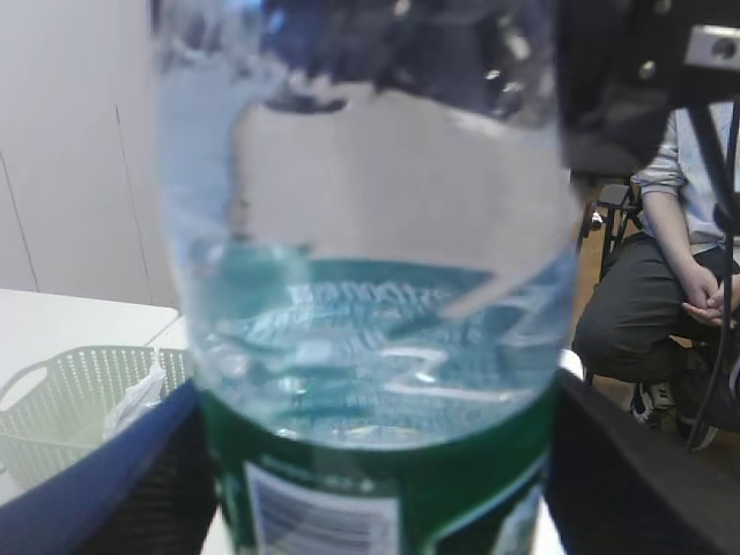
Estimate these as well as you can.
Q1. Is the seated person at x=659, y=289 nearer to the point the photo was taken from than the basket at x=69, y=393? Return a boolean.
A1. False

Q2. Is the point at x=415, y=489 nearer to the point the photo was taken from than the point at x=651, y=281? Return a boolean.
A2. True

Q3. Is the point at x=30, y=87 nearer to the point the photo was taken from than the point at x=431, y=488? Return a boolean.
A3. False

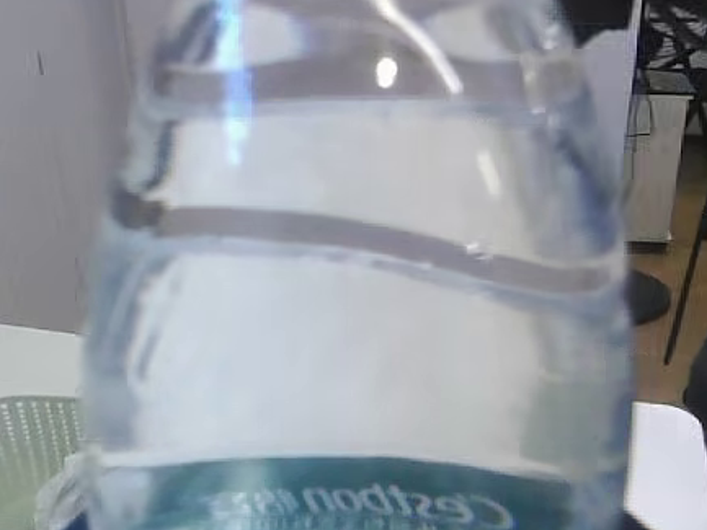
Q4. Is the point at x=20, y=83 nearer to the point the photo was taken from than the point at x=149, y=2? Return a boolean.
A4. True

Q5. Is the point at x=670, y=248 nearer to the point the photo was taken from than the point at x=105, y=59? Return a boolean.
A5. False

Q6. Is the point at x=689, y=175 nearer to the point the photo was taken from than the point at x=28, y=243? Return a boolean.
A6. False

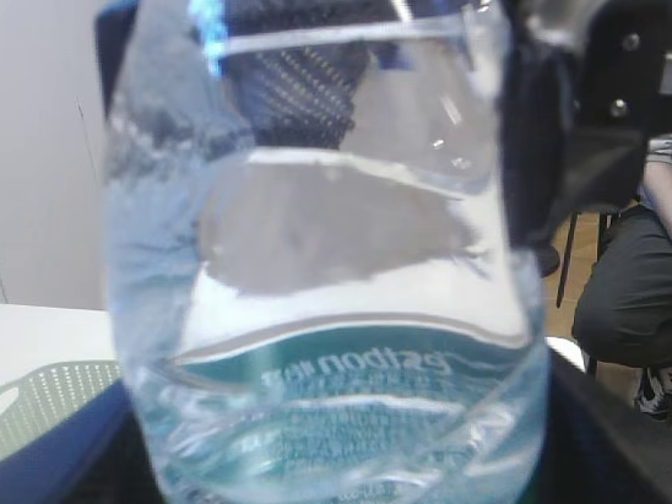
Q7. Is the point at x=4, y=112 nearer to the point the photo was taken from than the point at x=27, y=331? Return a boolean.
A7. False

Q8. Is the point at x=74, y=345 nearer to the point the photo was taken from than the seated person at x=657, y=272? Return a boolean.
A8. True

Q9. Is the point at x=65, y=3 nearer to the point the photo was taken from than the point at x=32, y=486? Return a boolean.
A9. False

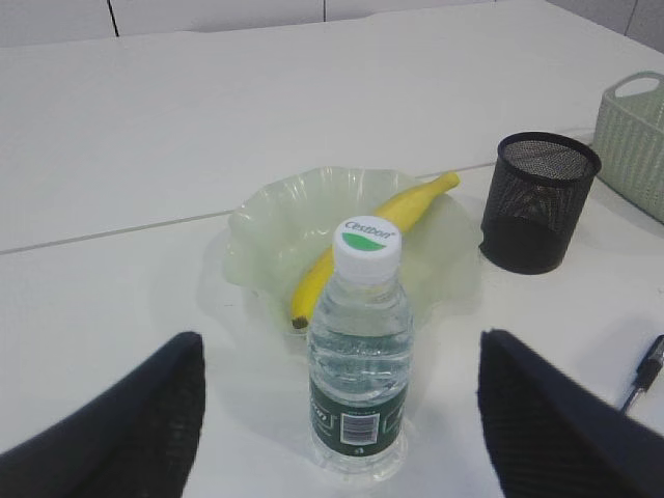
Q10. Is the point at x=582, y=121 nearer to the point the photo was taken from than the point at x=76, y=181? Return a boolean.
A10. False

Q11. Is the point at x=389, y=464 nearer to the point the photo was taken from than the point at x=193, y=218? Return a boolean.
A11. True

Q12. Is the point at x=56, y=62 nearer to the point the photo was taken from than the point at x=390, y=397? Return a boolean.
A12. False

